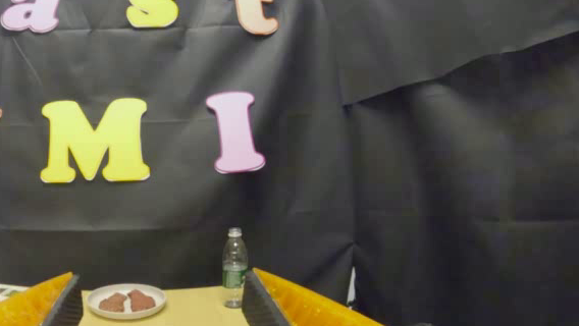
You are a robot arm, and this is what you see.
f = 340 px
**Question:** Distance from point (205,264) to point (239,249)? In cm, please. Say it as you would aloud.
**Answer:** thirty-two centimetres

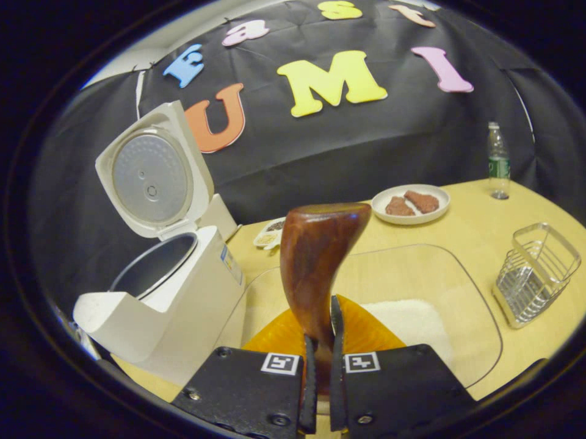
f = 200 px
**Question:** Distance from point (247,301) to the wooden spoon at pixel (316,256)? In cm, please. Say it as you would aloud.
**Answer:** thirty centimetres

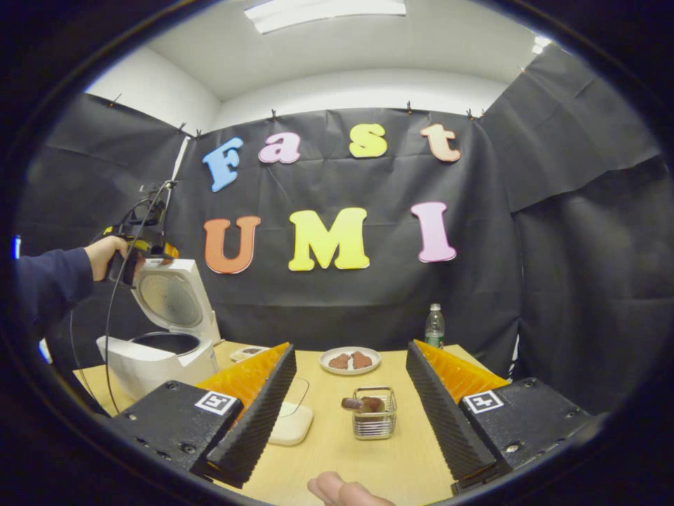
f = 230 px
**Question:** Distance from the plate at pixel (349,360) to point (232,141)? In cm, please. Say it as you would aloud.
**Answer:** one hundred thirty-six centimetres

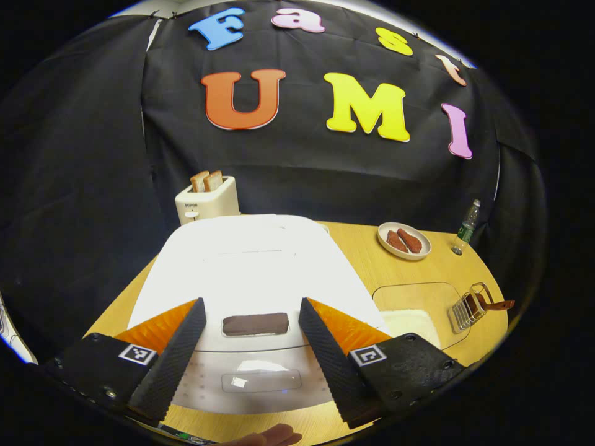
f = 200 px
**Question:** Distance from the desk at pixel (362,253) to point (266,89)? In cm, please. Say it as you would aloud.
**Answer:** seventy centimetres

